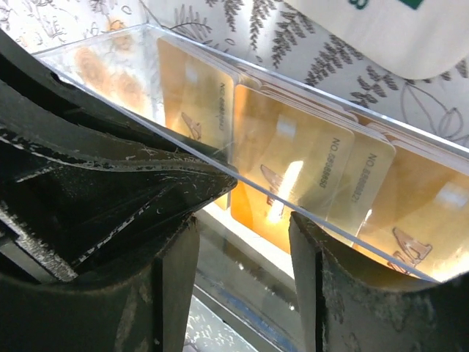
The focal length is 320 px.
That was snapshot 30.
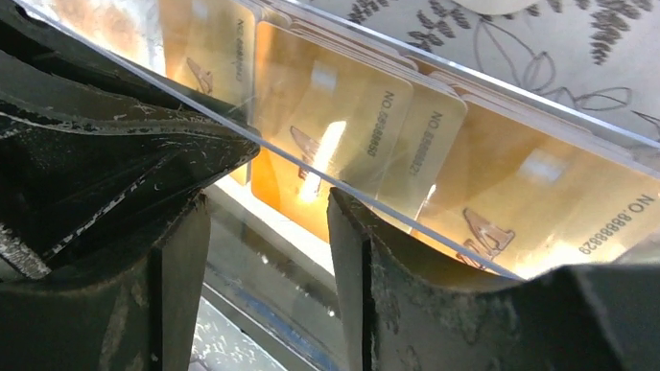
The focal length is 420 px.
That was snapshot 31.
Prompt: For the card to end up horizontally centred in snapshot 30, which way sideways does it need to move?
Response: left

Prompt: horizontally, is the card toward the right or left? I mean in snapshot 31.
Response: right

